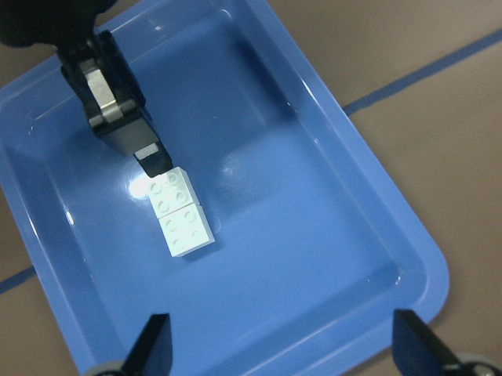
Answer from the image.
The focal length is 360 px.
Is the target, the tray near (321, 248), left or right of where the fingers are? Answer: Right
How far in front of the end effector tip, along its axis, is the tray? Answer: 126mm
